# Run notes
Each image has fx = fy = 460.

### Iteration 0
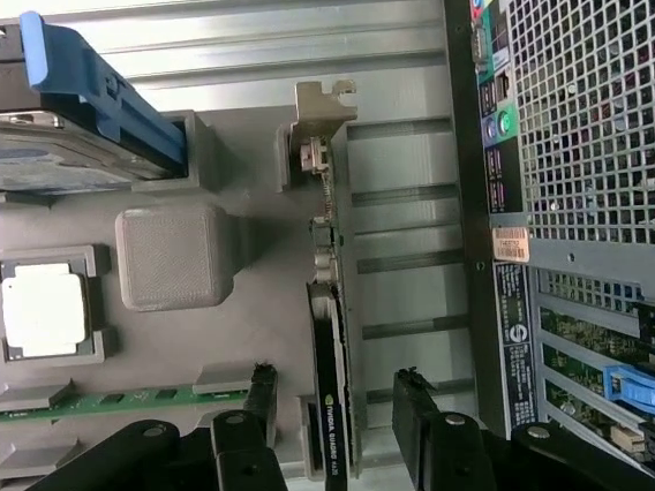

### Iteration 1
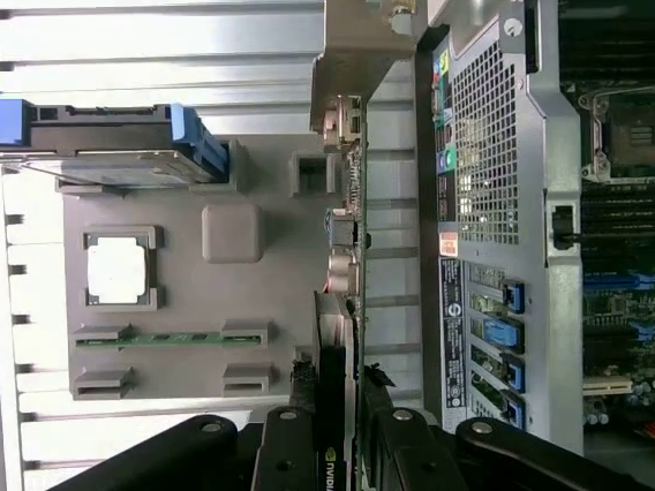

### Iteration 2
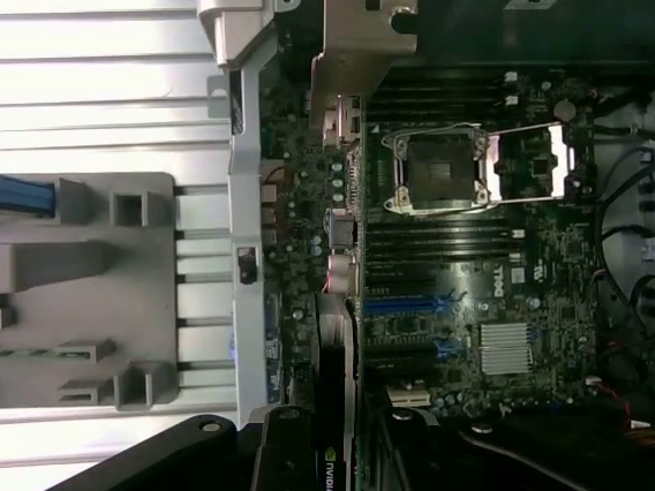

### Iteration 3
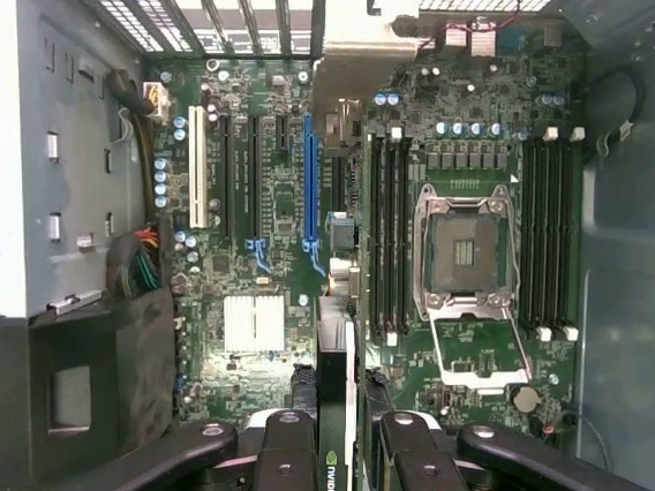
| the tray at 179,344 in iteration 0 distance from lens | 26.0 centimeters |
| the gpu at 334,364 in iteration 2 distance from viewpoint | 13.8 centimeters |
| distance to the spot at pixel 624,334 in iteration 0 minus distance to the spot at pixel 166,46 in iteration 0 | -9.5 centimeters |
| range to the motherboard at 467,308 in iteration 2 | 40.7 centimeters |
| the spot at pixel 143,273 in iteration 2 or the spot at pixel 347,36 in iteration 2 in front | the spot at pixel 347,36 in iteration 2 |
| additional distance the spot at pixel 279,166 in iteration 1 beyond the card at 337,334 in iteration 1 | 21.9 centimeters |
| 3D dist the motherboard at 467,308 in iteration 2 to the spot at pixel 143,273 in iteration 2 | 29.1 centimeters |
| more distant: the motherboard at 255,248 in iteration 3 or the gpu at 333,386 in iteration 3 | the motherboard |
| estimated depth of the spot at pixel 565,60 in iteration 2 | 40.0 centimeters |
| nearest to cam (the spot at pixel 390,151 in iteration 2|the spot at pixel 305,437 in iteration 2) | the spot at pixel 305,437 in iteration 2 |
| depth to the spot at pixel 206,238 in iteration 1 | 22.0 centimeters |
